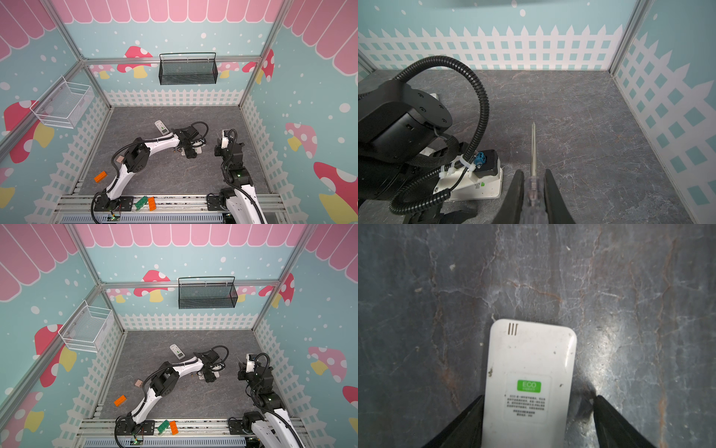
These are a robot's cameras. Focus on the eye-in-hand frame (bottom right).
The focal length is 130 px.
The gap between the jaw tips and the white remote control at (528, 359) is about 0.037 meters.
